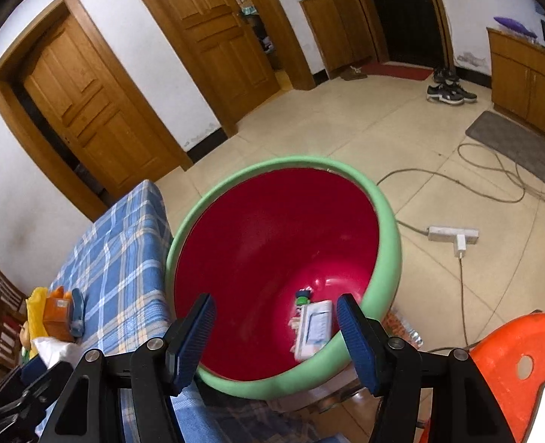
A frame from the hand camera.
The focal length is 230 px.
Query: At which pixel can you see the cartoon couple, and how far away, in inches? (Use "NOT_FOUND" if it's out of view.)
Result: NOT_FOUND
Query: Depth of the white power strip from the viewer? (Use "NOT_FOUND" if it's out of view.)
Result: 22.3 inches.
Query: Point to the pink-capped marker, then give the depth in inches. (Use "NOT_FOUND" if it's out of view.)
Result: NOT_FOUND
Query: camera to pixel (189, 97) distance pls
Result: 58.5 inches from the camera.
